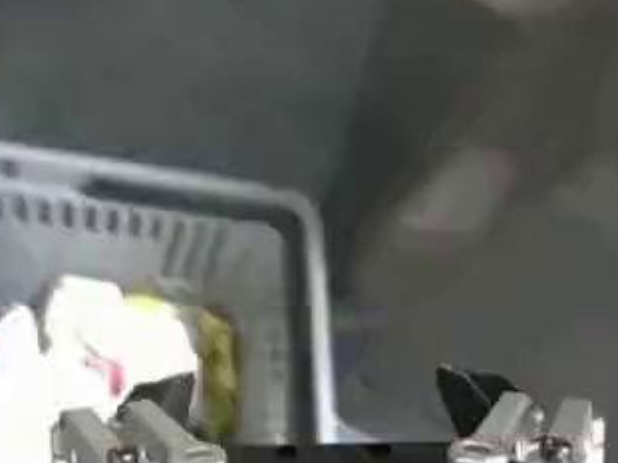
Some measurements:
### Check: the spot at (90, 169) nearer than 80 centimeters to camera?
yes

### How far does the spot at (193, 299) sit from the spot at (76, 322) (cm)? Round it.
9

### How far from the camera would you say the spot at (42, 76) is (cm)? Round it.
72

